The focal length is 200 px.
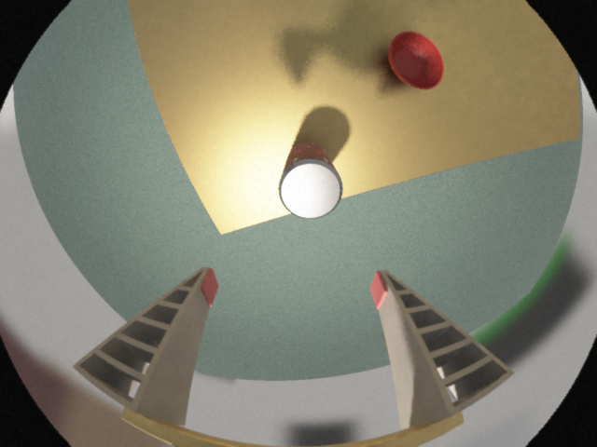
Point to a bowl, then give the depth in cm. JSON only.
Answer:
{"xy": [416, 60], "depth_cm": 19.4}

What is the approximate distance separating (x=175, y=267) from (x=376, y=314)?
209.3 cm

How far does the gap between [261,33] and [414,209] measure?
1.35m

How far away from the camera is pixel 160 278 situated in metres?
1.68

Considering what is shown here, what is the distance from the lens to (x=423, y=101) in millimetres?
232

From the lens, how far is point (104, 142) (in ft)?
3.05

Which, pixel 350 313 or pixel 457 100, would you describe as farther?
pixel 350 313

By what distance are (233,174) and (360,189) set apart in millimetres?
213

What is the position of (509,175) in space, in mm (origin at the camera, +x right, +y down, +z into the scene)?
(1882, -428, 997)

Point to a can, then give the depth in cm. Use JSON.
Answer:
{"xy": [310, 182], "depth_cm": 18.9}

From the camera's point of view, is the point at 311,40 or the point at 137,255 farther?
the point at 137,255

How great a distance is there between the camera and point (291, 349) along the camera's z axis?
2.37 meters

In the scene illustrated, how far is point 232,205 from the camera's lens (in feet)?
1.11

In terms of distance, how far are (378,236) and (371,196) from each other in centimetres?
32.0

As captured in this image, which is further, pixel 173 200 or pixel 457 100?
pixel 173 200

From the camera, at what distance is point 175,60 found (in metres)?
0.20

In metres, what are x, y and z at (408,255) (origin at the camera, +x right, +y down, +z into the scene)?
(0.898, 0.264, 1.438)

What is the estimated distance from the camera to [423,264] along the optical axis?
58.79 inches

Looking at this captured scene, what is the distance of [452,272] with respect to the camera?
157.4 cm
